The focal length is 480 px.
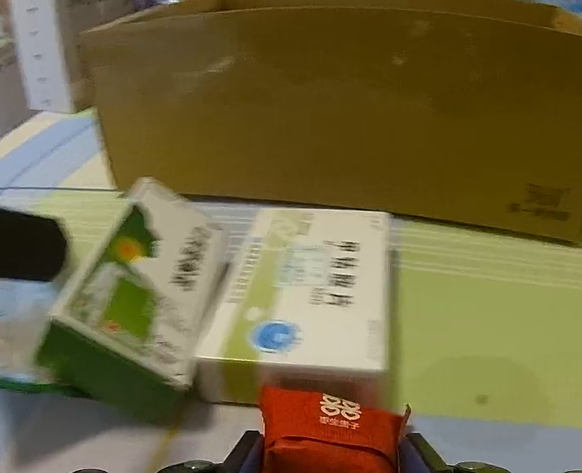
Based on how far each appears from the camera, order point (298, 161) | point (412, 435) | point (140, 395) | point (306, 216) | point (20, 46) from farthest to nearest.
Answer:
point (20, 46), point (298, 161), point (306, 216), point (140, 395), point (412, 435)

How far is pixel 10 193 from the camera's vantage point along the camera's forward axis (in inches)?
15.63

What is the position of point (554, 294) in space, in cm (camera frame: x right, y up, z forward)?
(13.7, -2.6, 23.0)

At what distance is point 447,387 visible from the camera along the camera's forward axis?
0.18 meters

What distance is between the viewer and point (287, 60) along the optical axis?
265 millimetres

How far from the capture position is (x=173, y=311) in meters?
0.19

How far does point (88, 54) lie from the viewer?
30.0cm

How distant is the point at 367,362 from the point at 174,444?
0.259ft

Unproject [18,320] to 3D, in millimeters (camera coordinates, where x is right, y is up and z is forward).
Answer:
(-110, -29, 174)

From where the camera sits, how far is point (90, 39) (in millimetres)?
293

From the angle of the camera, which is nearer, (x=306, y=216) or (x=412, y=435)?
(x=412, y=435)

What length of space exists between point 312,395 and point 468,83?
0.19m

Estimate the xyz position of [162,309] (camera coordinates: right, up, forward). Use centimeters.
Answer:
(-5.0, -2.7, 18.6)

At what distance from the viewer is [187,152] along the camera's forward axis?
32.2 cm

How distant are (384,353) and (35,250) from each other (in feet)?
0.40

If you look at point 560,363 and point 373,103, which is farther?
point 373,103

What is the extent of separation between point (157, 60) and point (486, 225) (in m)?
0.23

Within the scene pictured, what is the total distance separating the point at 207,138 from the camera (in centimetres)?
31.1

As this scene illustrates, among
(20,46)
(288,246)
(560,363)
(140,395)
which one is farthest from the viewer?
(20,46)

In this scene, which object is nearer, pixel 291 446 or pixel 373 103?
pixel 291 446

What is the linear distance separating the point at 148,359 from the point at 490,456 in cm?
12.8

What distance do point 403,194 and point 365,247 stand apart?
72 millimetres

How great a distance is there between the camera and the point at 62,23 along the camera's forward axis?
507 mm
